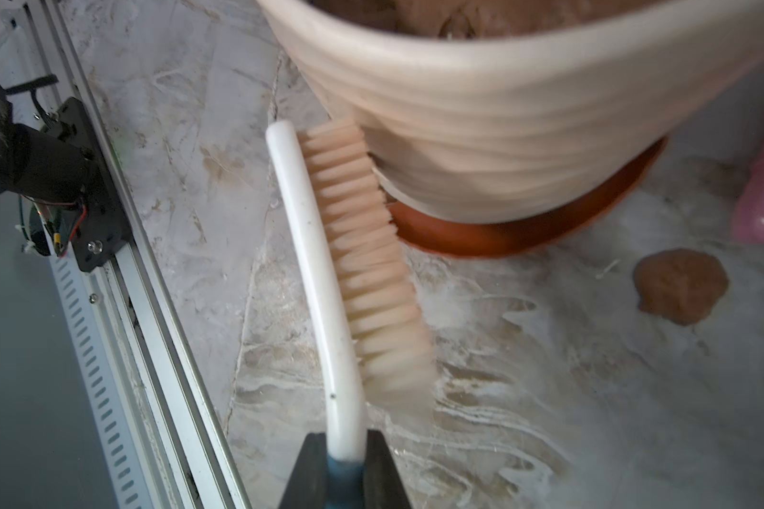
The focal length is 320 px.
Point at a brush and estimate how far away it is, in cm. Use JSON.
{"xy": [375, 350], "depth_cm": 8.9}
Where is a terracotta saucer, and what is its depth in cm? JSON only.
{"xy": [449, 239], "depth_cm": 22.3}
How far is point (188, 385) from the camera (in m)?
0.29
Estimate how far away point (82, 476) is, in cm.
31.9
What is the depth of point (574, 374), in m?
0.20
